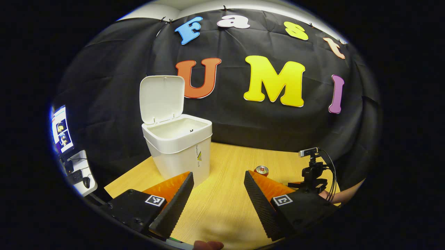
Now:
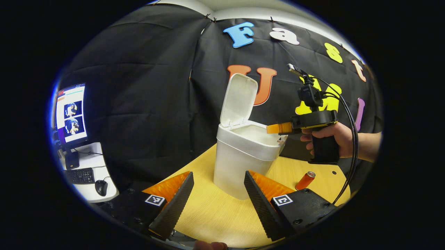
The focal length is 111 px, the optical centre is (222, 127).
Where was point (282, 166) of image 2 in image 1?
[240, 157]
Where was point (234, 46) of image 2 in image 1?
[182, 43]
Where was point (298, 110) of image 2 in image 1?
[247, 96]
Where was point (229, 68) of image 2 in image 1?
[177, 65]
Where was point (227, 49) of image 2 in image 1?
[176, 48]
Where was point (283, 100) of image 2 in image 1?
[230, 87]
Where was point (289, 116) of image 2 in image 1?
[238, 103]
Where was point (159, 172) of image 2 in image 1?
hidden
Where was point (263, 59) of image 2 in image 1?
[208, 50]
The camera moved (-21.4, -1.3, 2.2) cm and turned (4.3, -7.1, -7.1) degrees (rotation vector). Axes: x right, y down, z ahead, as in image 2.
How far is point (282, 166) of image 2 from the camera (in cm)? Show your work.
In image 1: (240, 157)
Lens distortion: too large to triangulate
Depth ≈ 56.5 cm
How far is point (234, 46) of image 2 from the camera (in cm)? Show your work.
In image 1: (182, 43)
Lens distortion: too large to triangulate
Depth ≈ 58.4 cm
